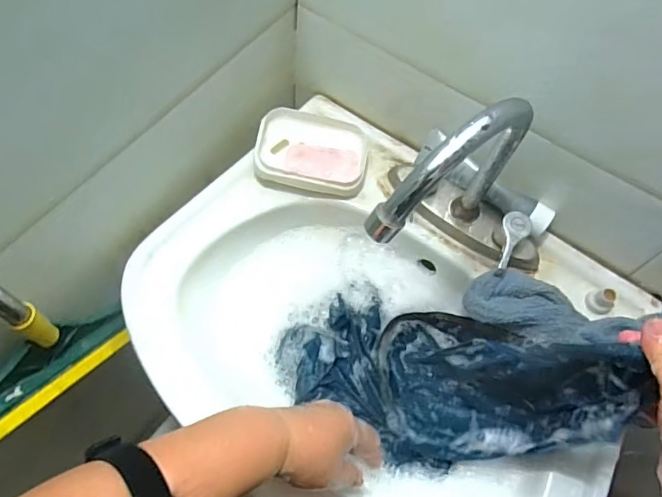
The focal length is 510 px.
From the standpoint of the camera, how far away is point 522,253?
52.8 cm

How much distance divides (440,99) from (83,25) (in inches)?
12.76

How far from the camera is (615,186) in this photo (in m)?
0.472

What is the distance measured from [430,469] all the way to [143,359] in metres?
0.291

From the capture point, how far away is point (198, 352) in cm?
50.2

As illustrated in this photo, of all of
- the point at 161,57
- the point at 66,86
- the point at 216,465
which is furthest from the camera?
the point at 161,57

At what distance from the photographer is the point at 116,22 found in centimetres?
38.0

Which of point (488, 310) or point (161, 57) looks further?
point (488, 310)

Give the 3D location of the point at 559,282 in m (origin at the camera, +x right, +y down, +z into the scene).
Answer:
(0.241, 0.036, 0.547)

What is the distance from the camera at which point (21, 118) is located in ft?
1.151

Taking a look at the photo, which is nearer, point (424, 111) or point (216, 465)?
point (216, 465)

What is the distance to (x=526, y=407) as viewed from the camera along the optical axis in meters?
0.496

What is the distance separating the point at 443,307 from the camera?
567mm

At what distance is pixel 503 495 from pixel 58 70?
511mm

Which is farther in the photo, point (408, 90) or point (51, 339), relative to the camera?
point (408, 90)

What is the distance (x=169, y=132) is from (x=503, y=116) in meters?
0.301

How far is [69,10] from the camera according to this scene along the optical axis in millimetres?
346

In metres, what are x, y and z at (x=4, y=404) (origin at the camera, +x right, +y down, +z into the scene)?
(-0.278, 0.133, 0.432)

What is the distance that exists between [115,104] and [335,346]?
0.316 metres

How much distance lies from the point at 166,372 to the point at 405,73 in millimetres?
377

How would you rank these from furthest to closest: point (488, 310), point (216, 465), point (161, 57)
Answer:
point (488, 310)
point (161, 57)
point (216, 465)

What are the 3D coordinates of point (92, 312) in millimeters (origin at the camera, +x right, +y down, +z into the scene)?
(-234, 63, 499)

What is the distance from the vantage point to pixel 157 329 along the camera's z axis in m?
0.487
